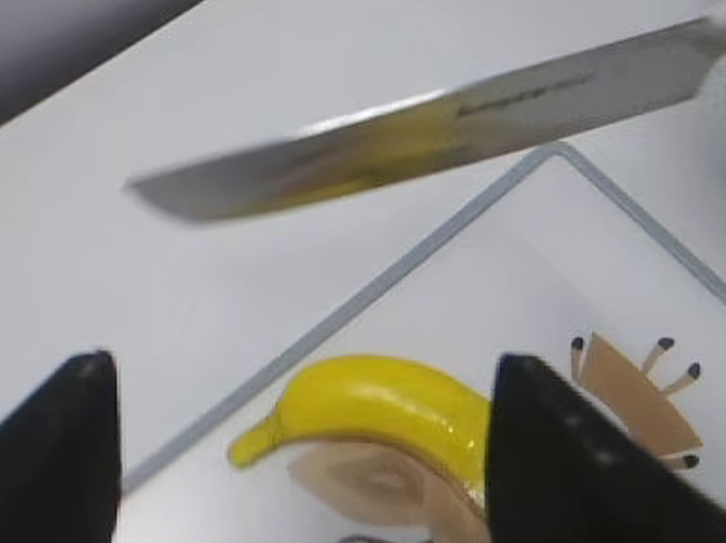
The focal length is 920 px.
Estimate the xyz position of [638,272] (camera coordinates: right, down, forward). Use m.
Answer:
(0.122, 0.000, 0.428)

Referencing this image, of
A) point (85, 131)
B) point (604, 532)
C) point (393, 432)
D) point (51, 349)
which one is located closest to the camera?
point (604, 532)

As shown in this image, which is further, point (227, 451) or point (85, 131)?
point (85, 131)

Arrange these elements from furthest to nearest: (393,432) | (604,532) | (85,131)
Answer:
(85,131)
(393,432)
(604,532)

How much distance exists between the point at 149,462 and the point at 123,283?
0.08 metres

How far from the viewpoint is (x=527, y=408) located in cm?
10.6

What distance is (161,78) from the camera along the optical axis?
450 mm

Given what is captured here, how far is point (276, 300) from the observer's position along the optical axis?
0.42m

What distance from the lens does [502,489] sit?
116mm

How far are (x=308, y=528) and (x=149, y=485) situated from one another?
0.07 meters

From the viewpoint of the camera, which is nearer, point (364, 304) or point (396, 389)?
point (396, 389)

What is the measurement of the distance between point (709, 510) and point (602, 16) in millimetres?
425

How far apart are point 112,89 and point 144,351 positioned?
5.31 inches

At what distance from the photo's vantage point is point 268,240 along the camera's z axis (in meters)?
0.43

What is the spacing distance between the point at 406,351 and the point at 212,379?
0.09 meters

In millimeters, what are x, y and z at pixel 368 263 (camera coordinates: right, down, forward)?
(3, -4, 422)

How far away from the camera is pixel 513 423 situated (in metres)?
0.11

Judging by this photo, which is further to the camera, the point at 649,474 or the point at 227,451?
the point at 227,451

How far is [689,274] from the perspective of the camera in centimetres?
43.0

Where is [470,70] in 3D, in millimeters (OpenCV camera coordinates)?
(54, -100, 461)

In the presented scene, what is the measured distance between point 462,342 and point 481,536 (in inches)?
3.06

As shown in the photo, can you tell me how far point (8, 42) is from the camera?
42.8 centimetres

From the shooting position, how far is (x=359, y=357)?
388mm
